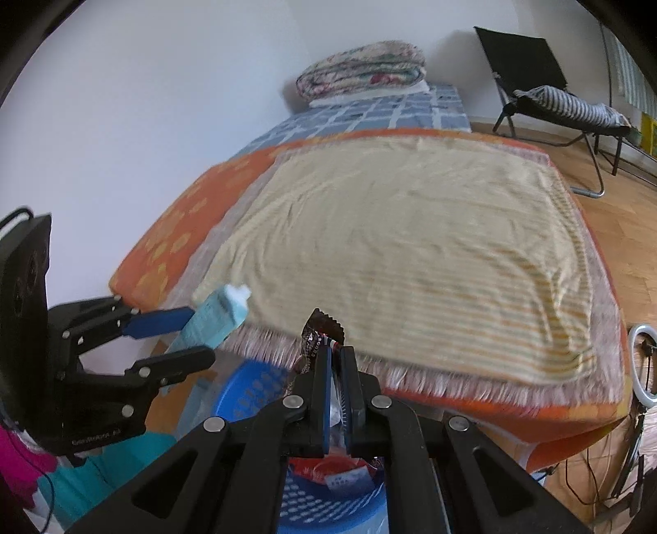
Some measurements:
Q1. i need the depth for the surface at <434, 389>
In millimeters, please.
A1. 189 millimeters.

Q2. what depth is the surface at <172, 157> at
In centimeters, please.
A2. 76.3 centimeters.

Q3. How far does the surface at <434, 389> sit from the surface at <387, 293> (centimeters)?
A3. 10.7 centimeters.

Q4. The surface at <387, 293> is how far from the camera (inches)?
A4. 10.0 inches.

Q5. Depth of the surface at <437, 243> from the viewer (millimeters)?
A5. 276 millimeters.

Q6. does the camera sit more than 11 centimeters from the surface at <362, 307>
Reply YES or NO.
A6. YES.

